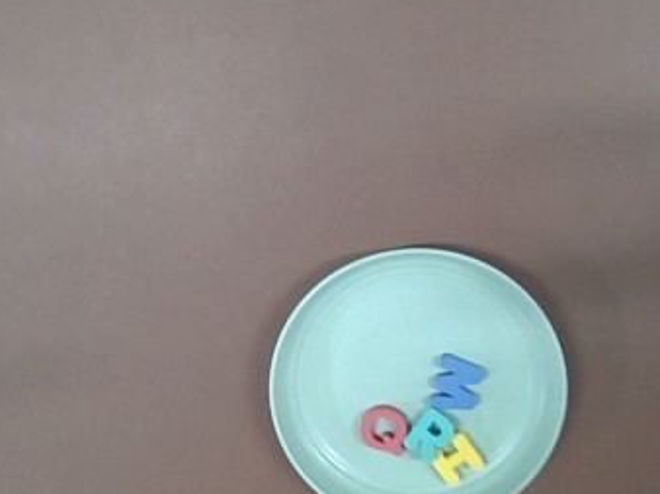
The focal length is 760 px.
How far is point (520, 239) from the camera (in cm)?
51.2
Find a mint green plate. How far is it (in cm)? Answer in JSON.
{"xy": [362, 340], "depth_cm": 52.6}
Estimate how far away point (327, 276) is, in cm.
52.0
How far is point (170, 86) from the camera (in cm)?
49.3
